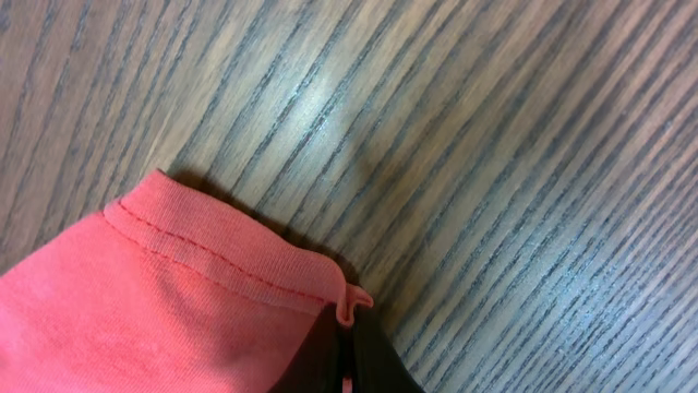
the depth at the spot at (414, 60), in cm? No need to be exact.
9 cm
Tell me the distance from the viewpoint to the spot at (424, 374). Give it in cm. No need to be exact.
10 cm
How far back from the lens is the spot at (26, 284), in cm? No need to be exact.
10 cm
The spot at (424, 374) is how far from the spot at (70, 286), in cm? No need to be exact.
10 cm
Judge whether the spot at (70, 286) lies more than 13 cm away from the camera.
no
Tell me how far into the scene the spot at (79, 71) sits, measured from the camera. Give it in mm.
97 mm
